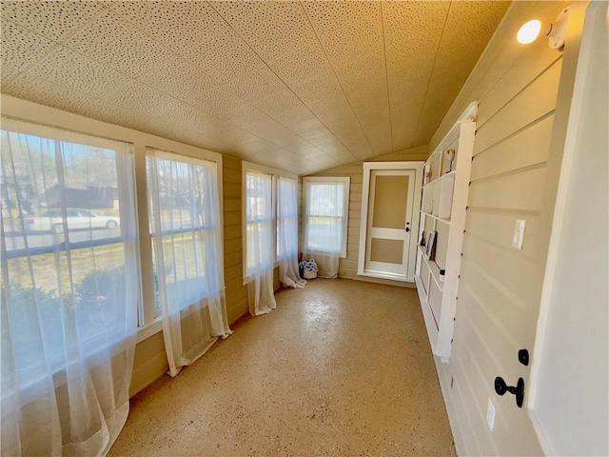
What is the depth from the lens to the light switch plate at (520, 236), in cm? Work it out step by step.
Opposite edges: (521, 219), (516, 249)
Real span parallel to the image plane ≈ 11.5 cm
Span in pixels = √((521 - 516)² + (249 - 219)²) = 30 px
Focal length ≈ 250 px
Distance = focal length × real span / span in pixels = 250 × 11.5 / 30 = 95.8 cm
